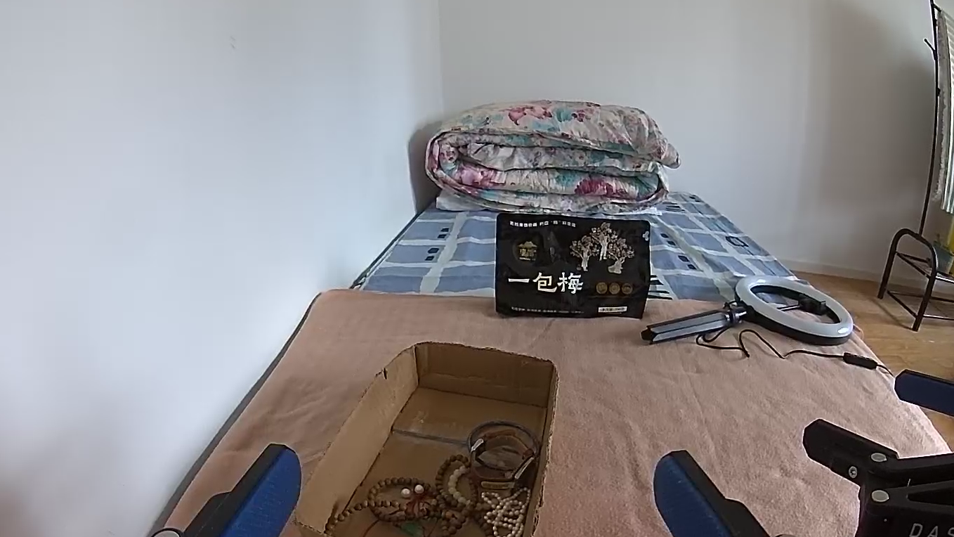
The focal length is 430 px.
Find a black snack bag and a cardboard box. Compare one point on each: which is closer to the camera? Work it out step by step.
Black snack bag: pixel (555, 263), depth ≈ 62.7 cm
Cardboard box: pixel (419, 412), depth ≈ 46.5 cm
Depths: 46.5 < 62.7
Closer to the camera: cardboard box
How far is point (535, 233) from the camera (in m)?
0.62
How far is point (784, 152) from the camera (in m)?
1.40
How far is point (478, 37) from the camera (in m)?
1.39
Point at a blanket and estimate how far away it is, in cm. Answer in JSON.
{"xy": [539, 155], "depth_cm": 116.8}
